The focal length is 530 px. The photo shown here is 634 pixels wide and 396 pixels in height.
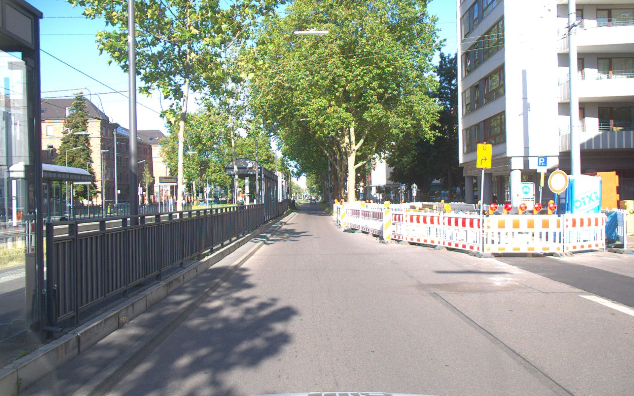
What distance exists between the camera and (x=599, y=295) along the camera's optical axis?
335 inches

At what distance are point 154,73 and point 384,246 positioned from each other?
29.2ft

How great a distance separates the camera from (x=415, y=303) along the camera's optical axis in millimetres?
7878

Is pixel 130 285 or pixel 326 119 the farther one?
pixel 326 119

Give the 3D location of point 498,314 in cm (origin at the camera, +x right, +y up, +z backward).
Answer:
(239, -155, -723)

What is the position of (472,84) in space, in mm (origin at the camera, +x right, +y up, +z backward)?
(10943, 7643, -38855)

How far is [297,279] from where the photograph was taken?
1013 cm

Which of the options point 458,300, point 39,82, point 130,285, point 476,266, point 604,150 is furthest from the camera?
point 604,150

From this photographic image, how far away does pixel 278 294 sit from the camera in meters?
8.58

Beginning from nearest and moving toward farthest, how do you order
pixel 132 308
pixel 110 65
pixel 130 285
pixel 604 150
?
pixel 132 308
pixel 130 285
pixel 110 65
pixel 604 150

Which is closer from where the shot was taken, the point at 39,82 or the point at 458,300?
the point at 39,82

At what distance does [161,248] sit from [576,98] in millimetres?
28941

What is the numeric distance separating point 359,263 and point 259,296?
477cm

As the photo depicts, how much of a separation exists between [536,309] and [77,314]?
589 cm

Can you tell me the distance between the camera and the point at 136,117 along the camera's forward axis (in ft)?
24.2

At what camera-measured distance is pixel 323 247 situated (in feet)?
54.8

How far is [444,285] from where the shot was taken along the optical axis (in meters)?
9.64

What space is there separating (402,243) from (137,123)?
12623 millimetres

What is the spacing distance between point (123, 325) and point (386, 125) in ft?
132

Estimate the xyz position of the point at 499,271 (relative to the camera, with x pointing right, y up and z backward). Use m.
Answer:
(3.79, -1.56, -11.41)

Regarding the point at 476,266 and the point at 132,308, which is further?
the point at 476,266

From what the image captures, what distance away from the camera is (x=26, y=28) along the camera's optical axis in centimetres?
428

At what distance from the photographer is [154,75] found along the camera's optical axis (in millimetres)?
11452
